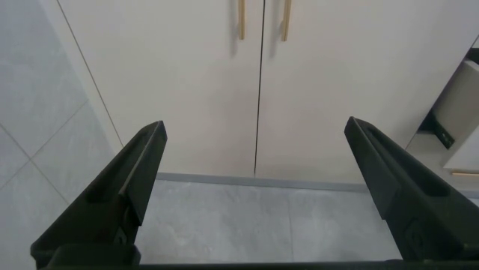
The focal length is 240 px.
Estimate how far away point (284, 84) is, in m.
0.534
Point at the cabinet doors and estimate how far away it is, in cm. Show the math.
Location: (322, 90)
Opposite edges: (261, 84), (439, 93)
Span in the image = √((439 - 261)² + (93 - 84)²) = 178 px
True span ≈ 38.9 cm
Distance from the camera = focal length · true span / span in the image = 240 · 38.9 / 178 = 52.4 cm
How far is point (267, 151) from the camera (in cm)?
67.9
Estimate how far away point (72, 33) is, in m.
0.492
